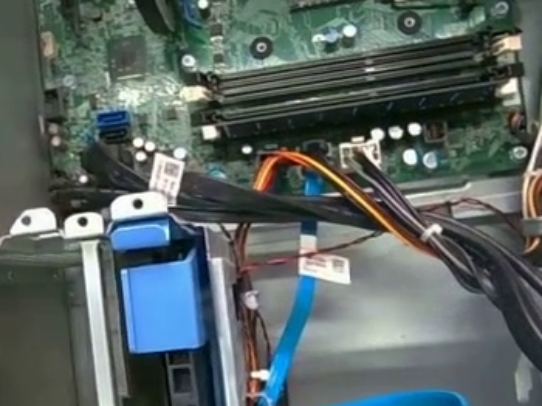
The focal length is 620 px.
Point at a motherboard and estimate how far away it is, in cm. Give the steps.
Pixel: (222, 31)
Edge pixels: (41, 41), (519, 35)
Size in the image = √((519 - 41)² + (41 - 35)²) = 478 px
Real size ≈ 24.4 cm
Depth = focal length · real size / size in the image = 620 · 24.4 / 478 = 31.6 cm
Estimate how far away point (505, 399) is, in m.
0.317
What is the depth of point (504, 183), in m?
0.308
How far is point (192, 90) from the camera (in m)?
0.308
